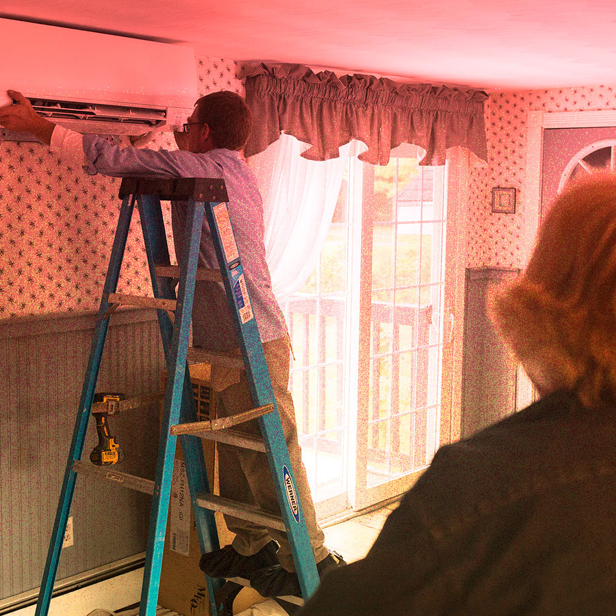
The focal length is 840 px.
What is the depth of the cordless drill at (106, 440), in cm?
287.7
